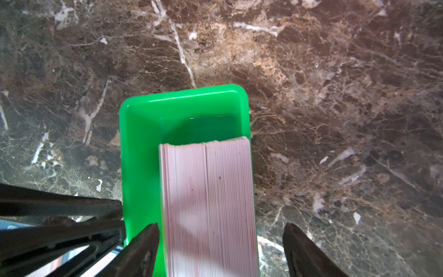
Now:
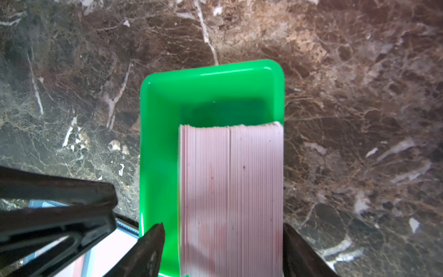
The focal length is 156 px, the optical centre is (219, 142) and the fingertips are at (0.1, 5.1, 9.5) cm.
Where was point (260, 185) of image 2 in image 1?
[234, 192]
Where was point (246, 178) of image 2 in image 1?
[222, 187]
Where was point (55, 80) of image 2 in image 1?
[23, 94]
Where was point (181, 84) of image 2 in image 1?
[158, 104]
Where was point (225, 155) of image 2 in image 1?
[202, 168]
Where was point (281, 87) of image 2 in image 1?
[246, 108]
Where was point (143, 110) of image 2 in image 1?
[123, 130]
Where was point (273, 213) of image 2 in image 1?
[246, 215]
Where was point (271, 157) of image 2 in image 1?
[241, 167]
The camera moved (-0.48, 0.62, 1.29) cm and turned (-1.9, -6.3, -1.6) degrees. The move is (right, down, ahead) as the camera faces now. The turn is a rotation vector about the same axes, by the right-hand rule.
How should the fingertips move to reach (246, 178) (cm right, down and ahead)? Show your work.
Same point in image 1: (222, 187)
Lens distortion: small, but non-square pixels can throw off triangulation
Depth ≈ 8.0 cm
Right of the camera ≈ 1.4 cm
Down from the camera ≈ 1.7 cm
Offset = (right, down, depth) - fingertips = (1.4, 1.7, 8.0) - (0.1, 5.1, 9.5) = (1.3, -3.4, -1.5) cm
Between the fingers? no
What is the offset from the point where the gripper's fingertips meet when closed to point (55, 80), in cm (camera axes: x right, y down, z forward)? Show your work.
Same point in image 1: (23, 94)
Lens distortion: small, but non-square pixels can throw off triangulation
Depth ≈ 19.4 cm
Right of the camera ≈ -20.5 cm
Down from the camera ≈ -7.3 cm
Offset = (right, down, depth) - fingertips = (-20.5, -7.3, 19.4) - (0.1, 5.1, 9.5) = (-20.6, -12.4, 9.9) cm
Between the fingers? no
